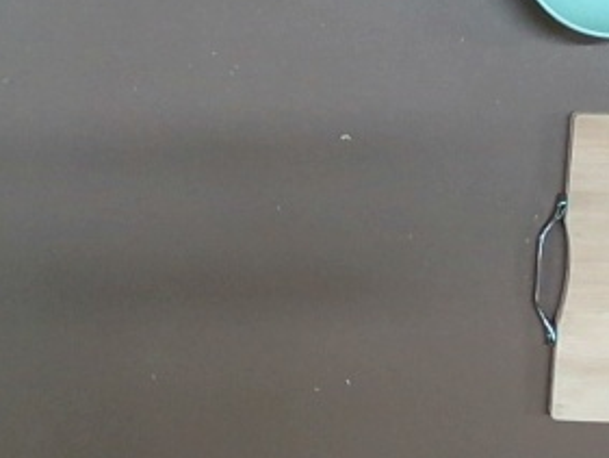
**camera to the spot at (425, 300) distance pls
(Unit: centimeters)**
Close to 63.9 centimetres.

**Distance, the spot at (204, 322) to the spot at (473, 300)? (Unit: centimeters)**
It's about 21.0 centimetres.

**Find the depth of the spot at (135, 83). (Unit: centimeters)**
I'd estimate 63.1 centimetres.

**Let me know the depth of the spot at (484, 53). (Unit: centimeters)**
Depth: 59.0 centimetres.

